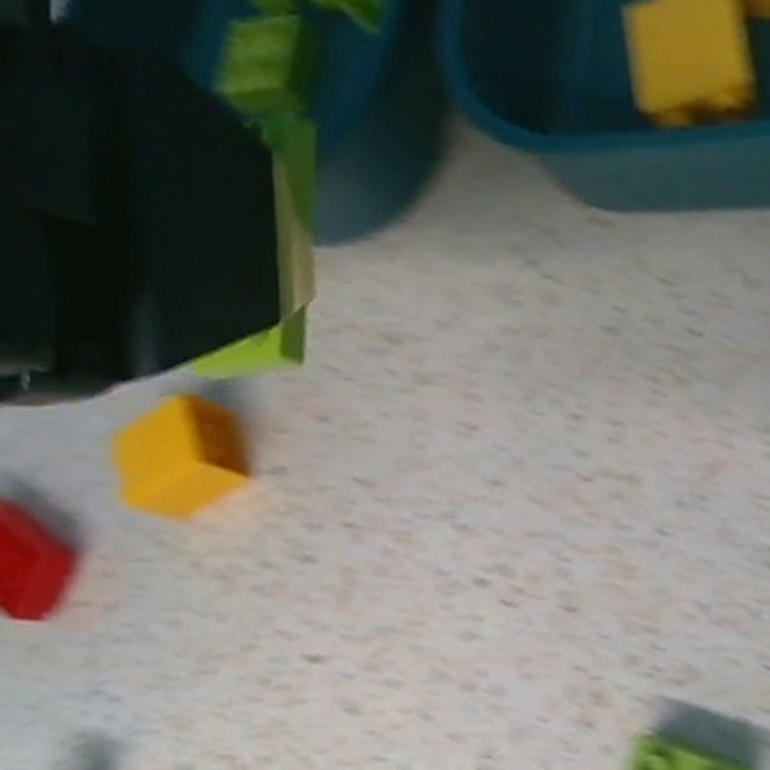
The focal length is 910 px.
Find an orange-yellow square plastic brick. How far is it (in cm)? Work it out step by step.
Position in the image: (180, 457)
Edge pixels: (121, 489), (237, 423)
Apparent size = √((237 - 121)² + (489 - 423)²) = 133 px
Physical size ≈ 5.0 cm
Distance = focal length × physical size / apparent size = 910 × 5.0 / 133 = 34.2 cm
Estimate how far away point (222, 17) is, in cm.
40.1
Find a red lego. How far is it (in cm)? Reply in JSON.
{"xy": [5, 554], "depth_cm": 37.5}
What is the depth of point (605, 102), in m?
0.314
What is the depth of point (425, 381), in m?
0.329
